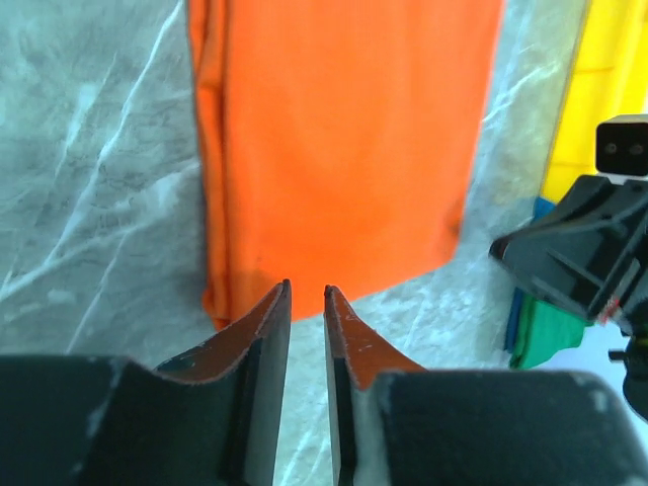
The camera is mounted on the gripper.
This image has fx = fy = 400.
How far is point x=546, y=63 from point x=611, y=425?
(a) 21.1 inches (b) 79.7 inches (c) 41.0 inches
(a)
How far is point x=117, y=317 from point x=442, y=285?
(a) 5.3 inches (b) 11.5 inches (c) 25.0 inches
(b)
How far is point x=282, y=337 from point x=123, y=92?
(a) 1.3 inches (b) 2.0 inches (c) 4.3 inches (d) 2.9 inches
(c)
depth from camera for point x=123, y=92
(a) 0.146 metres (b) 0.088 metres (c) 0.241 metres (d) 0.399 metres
(a)
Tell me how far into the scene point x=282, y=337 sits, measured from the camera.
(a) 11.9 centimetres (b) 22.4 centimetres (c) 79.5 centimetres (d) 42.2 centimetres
(a)
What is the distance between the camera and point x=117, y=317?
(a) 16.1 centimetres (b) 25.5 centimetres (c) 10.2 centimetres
(a)
